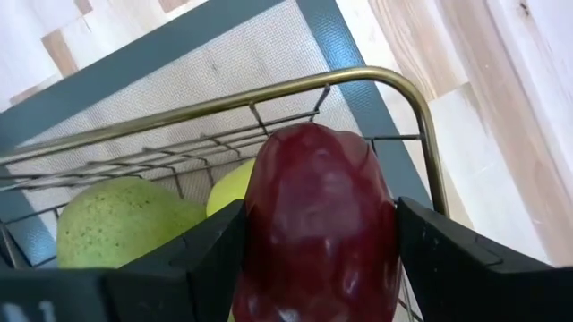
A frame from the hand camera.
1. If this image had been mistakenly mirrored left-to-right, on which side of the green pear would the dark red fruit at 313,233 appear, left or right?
left
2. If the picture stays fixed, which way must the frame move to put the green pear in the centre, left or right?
left
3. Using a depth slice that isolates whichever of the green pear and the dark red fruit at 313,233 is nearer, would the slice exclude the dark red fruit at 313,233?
no
